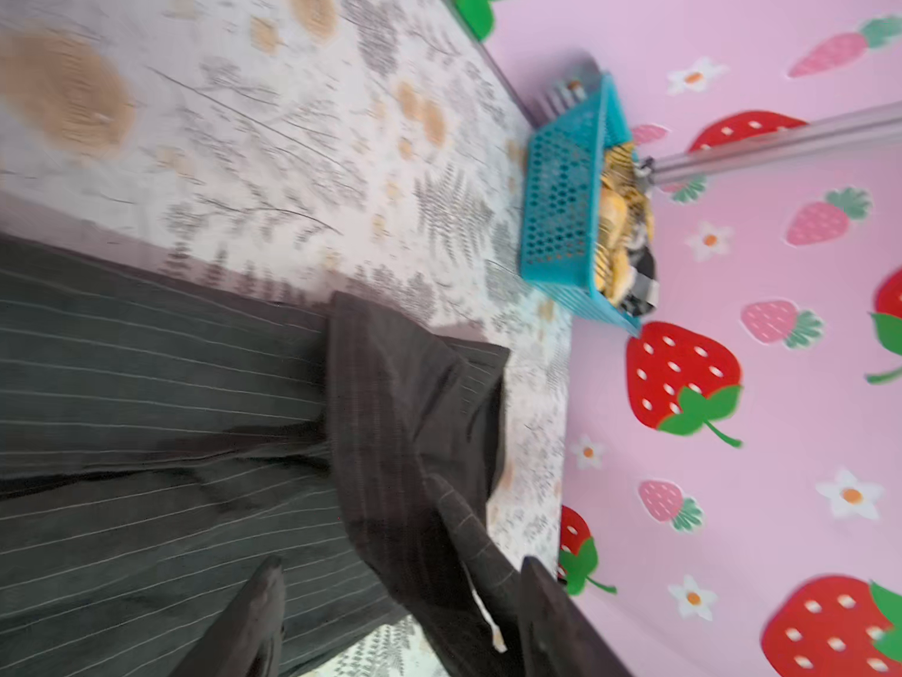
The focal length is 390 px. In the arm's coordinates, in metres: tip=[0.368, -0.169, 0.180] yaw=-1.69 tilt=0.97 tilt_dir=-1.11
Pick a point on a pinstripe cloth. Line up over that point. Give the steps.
Pinstripe cloth: pixel (92, 455)
Going straight down, the gripper lands at: (147, 463)
Gap right in the picture ~ -0.021 m
Gap up in the picture ~ 0.007 m
Picture right, in the arm's axes = (cos(yaw), sin(yaw)) = (cos(-1.69), sin(-1.69)) = (-0.119, -0.993)
Picture up, in the arm's axes = (-sin(yaw), cos(yaw)) = (0.993, -0.119)
Move = gap right * picture right + gap up * picture up = -0.021 * (-0.119, -0.993) + 0.007 * (0.993, -0.119) = (0.009, 0.020) m
New position = tip + move = (0.368, -0.169) + (0.009, 0.020) = (0.377, -0.149) m
Distance to move = sqrt(0.009**2 + 0.020**2) = 0.022 m
Lined up to begin with (within 0.02 m)? 0.022 >= 0.02, so no
